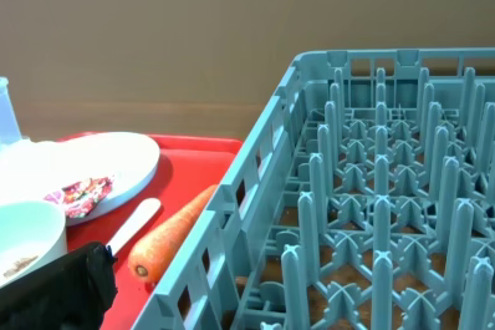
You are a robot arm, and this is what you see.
[request] Determine whether the bowl at column 6, row 239 is within 20cm of the end-effector fingertips.
Options: Yes | No
[reply] No
